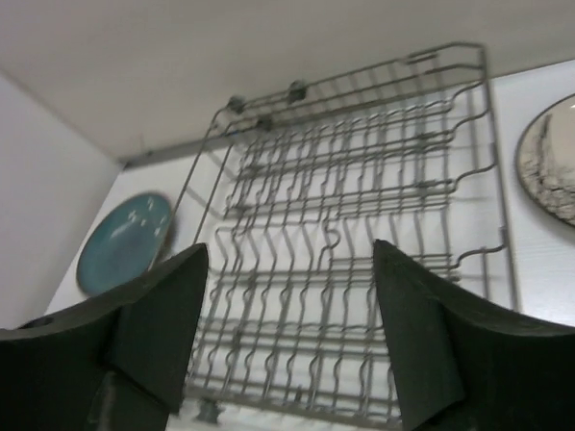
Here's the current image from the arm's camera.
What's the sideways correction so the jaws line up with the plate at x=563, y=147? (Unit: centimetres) Right: 31.1cm.
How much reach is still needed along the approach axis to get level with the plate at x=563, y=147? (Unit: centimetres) Approx. 24.9cm.
